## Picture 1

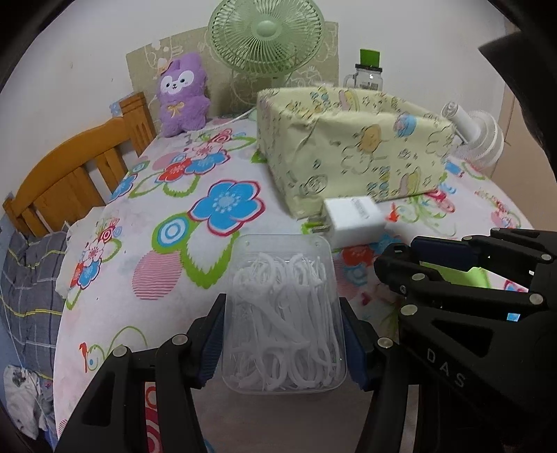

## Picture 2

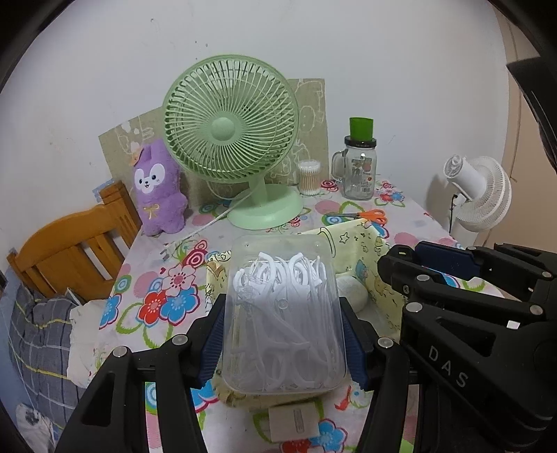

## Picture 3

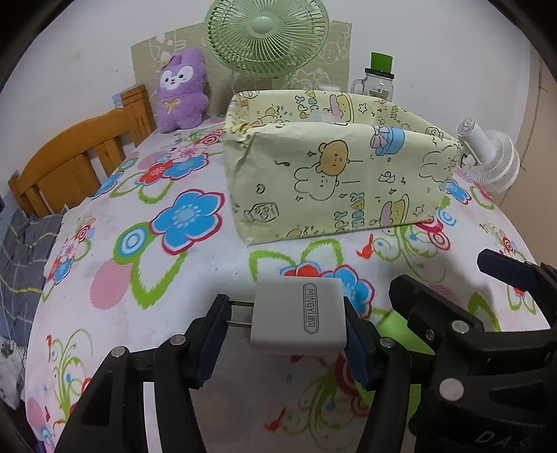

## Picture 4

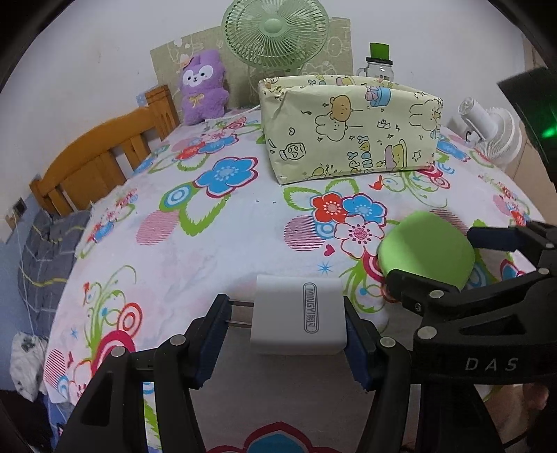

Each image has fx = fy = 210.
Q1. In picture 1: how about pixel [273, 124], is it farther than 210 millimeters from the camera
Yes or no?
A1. no

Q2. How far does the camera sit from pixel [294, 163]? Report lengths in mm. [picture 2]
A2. Maybe 538 millimeters.

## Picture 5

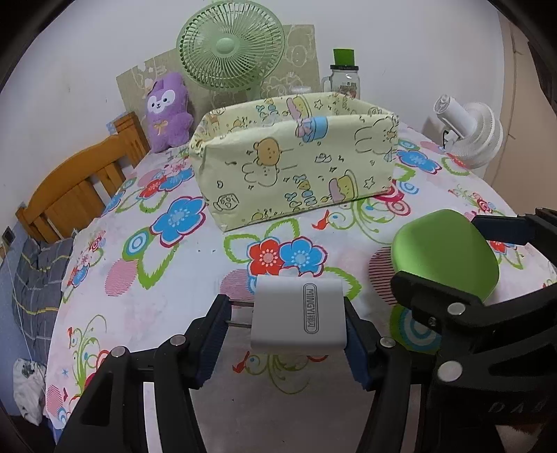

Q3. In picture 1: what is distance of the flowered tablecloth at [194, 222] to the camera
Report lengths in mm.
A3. 209 millimeters from the camera.

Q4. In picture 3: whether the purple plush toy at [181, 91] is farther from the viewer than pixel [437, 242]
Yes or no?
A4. yes

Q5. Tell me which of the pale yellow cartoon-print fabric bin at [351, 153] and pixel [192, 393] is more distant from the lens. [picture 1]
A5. The pale yellow cartoon-print fabric bin at [351, 153] is deeper.

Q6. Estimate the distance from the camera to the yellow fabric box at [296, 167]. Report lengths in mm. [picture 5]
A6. Maybe 174 millimeters.

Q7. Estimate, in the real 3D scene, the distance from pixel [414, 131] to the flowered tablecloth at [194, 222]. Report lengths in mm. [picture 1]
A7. The distance is about 231 millimeters.

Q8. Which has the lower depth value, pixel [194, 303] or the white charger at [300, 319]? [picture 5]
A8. It looks like the white charger at [300, 319] is nearer.

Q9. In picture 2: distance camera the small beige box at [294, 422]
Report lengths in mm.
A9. Looks like 148 millimeters.

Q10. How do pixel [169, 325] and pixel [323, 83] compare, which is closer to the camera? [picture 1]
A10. Closer: pixel [169, 325]

